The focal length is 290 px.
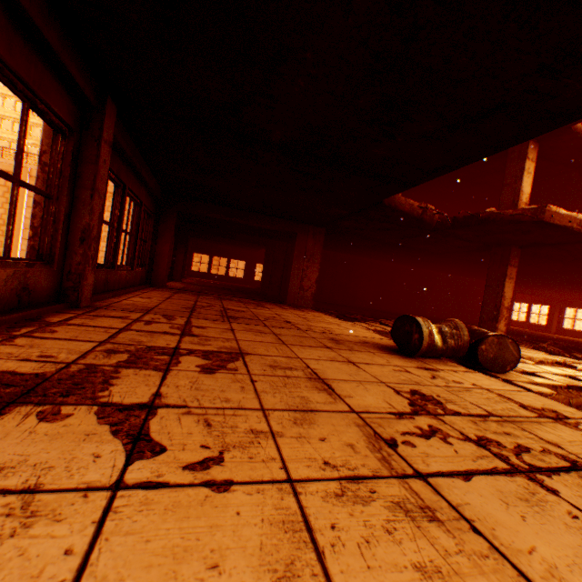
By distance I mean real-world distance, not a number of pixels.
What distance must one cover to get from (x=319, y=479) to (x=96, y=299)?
173 inches

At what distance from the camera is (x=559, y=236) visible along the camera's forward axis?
676 centimetres

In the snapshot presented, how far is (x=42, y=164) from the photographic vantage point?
11.0ft

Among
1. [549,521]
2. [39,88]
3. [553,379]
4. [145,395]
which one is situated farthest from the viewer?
[553,379]

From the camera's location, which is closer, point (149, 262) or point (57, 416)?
point (57, 416)

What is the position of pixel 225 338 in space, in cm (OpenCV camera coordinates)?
(-70, 51, 312)

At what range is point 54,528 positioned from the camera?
724 millimetres

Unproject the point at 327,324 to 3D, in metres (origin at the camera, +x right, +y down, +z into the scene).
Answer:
(0.74, 0.66, 5.82)

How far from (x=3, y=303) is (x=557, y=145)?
40.0 ft

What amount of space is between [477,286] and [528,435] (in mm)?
18911

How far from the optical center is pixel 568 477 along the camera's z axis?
1.35 metres

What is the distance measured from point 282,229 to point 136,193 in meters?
4.36

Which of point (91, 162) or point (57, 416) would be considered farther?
point (91, 162)

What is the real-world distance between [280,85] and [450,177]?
10.6m

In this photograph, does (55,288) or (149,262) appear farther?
(149,262)

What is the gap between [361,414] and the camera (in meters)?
1.70

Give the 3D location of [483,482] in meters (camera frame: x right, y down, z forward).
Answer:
(0.80, 0.79, 1.21)

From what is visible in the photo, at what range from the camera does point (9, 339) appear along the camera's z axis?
2049 mm

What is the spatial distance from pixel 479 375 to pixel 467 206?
1354 cm

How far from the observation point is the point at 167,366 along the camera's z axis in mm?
1992

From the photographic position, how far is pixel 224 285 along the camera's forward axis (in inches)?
628

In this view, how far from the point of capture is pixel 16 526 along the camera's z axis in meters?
0.71

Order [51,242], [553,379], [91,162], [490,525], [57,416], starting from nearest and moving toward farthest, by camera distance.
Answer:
[490,525] < [57,416] < [51,242] < [91,162] < [553,379]
